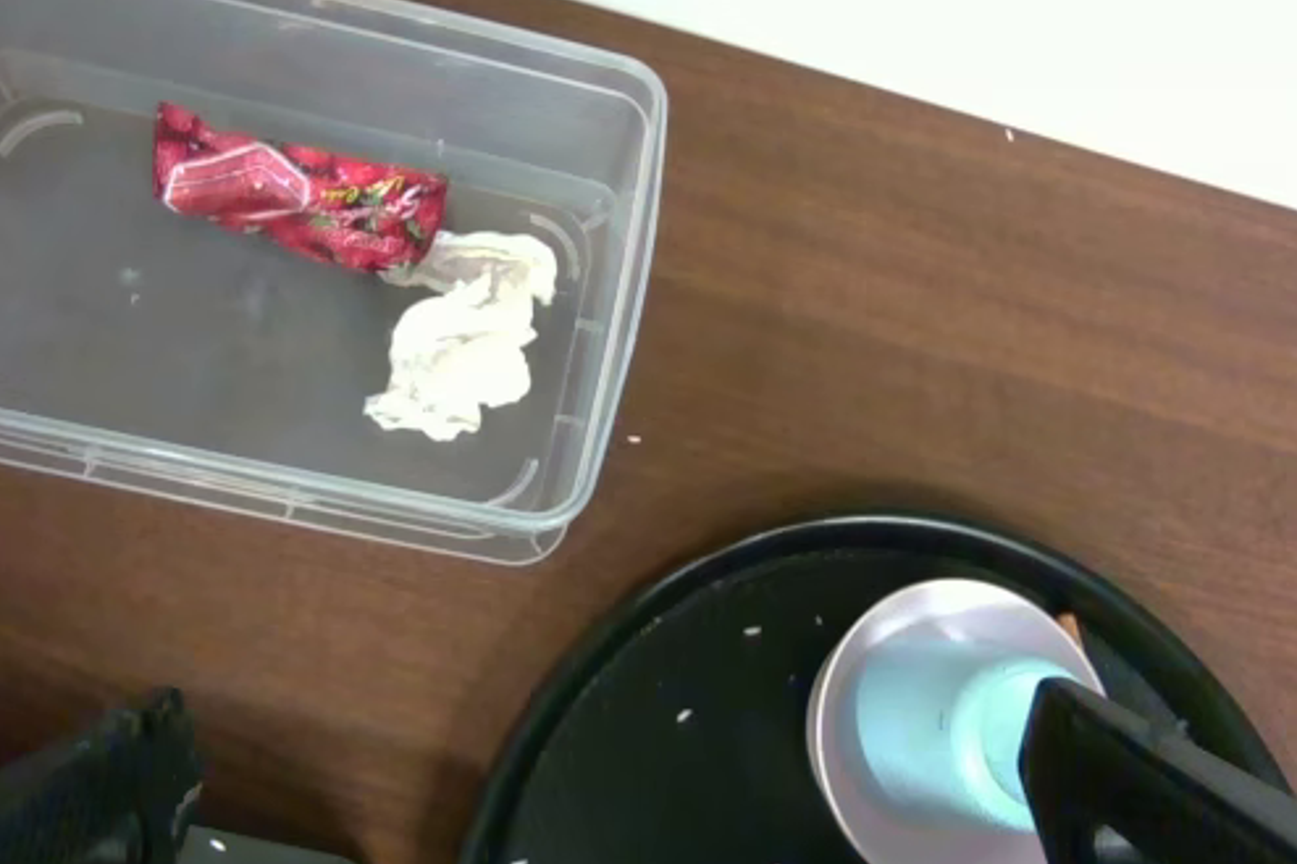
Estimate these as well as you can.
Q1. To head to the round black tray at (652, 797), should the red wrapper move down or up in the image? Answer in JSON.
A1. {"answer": "down"}

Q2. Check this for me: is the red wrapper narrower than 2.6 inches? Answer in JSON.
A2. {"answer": true}

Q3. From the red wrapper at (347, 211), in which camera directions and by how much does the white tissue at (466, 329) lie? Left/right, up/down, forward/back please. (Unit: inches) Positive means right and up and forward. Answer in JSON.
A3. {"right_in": 2.2, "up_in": -2.2, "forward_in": -0.7}

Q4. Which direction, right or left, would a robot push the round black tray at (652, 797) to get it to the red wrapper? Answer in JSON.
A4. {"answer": "left"}

